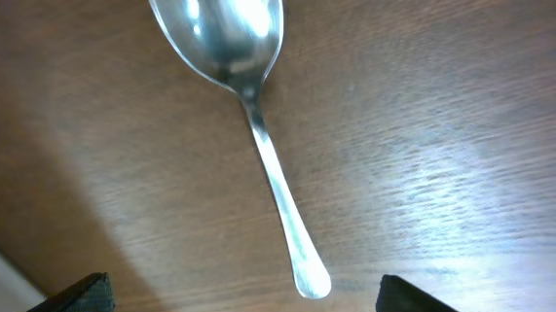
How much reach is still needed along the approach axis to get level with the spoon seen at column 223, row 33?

4.9 cm or so.

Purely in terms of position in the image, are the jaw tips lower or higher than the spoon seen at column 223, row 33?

The jaw tips are lower in the image.

